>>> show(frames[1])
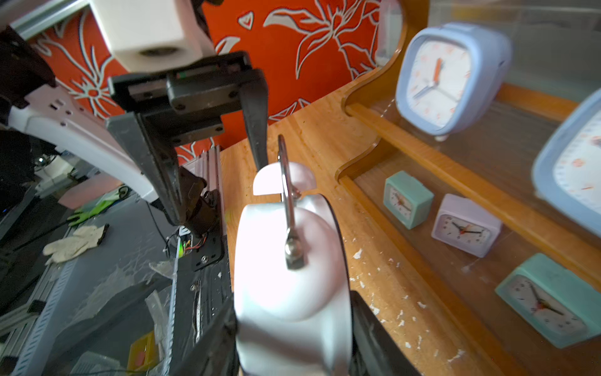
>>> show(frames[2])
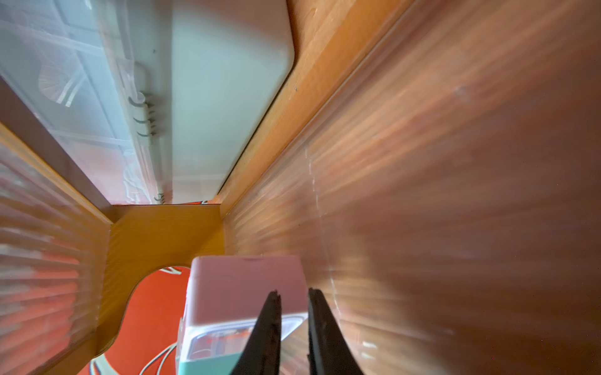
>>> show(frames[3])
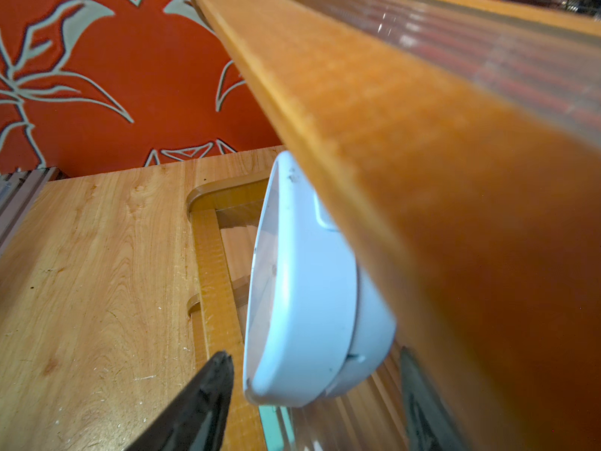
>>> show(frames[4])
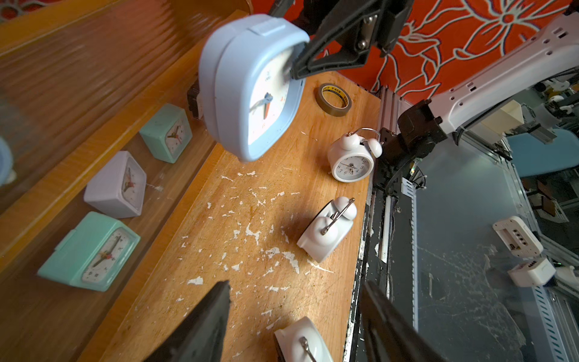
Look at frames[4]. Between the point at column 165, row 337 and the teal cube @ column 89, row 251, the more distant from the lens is the point at column 165, row 337.
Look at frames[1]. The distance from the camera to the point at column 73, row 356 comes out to 41.1 cm.
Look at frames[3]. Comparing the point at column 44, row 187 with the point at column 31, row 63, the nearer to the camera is the point at column 31, row 63.
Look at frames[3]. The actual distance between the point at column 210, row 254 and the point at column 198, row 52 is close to 44.9 cm.
